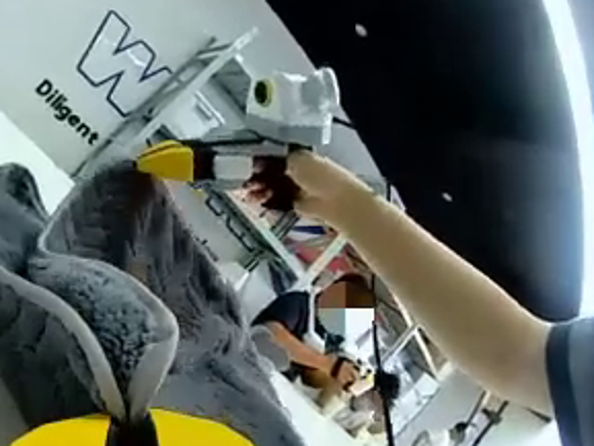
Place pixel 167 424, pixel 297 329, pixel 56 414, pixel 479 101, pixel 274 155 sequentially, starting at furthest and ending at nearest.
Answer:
pixel 479 101
pixel 297 329
pixel 274 155
pixel 56 414
pixel 167 424

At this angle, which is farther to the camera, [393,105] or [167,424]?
[393,105]

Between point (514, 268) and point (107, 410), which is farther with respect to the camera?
point (514, 268)

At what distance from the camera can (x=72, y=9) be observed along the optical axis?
2.147 metres

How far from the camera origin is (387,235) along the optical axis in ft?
1.282

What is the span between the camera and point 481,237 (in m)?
3.714

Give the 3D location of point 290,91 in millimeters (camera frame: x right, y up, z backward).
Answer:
(-1, 114, -372)

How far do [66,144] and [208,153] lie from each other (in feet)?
8.217

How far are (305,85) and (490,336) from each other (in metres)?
0.273

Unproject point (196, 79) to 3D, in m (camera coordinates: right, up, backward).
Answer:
(-0.507, 0.766, -2.175)

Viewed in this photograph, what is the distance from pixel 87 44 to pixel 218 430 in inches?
108.96

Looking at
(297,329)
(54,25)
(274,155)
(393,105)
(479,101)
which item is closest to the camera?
(274,155)

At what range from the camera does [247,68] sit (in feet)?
7.678

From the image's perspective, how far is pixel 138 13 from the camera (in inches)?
95.10

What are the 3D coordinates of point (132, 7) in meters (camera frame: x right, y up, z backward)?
(-0.960, 1.391, -2.377)

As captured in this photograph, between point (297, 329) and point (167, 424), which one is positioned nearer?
point (167, 424)

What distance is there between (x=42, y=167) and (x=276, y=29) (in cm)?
266.3

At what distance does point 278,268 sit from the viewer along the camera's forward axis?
3495 mm

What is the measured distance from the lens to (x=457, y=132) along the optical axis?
2.969 meters

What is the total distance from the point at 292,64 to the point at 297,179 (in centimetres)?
299.2

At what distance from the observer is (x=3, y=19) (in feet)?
6.188

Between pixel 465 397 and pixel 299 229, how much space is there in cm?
364.8

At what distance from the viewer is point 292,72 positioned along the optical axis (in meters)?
3.182
